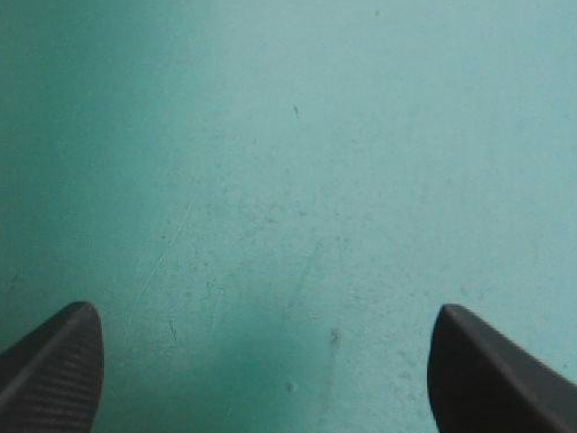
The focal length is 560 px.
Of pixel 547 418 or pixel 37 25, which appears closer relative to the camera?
pixel 547 418

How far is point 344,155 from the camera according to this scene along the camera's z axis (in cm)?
36.1

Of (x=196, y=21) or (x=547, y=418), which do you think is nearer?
(x=547, y=418)

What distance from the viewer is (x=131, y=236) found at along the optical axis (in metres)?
0.34

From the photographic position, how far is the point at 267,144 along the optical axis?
36.0cm

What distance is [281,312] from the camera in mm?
341

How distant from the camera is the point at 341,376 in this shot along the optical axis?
336 millimetres

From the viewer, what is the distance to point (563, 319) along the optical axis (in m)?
0.35

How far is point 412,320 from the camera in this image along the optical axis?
0.34 m

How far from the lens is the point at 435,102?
37.1 centimetres

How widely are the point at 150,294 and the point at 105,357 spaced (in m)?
0.04

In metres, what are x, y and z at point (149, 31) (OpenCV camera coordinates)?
(-0.093, -0.124, 0.371)

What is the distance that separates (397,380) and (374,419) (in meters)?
0.03

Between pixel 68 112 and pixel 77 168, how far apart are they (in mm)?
38

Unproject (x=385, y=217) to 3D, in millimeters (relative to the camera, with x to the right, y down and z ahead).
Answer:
(60, 0, 355)

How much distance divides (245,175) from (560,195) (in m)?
0.20

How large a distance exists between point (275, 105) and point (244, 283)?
0.12m

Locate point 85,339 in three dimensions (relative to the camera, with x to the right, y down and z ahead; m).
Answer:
(-0.039, 0.024, 0.109)

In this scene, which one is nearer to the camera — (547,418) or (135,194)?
(547,418)

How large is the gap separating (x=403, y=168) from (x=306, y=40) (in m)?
0.11

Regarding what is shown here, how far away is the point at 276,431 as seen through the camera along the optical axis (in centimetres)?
32.8
